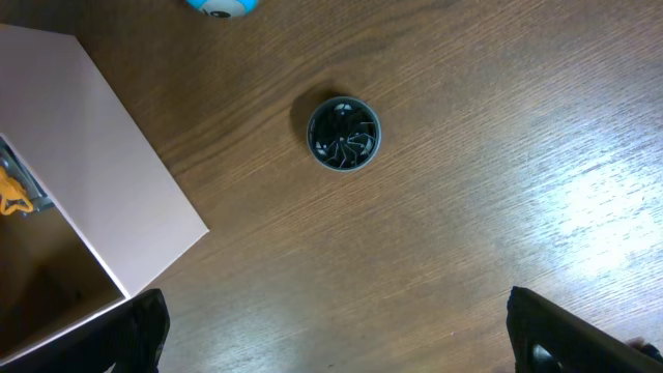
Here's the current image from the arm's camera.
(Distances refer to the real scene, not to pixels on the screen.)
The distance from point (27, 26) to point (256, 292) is 11.3 inches.
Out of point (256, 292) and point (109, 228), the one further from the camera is point (256, 292).
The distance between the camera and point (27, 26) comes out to 10.4 inches.
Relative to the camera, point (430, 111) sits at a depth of 9.6 inches.
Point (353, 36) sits 9.3 inches from the camera.
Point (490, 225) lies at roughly 10.4 inches from the camera.
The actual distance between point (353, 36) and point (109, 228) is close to 8.2 inches.
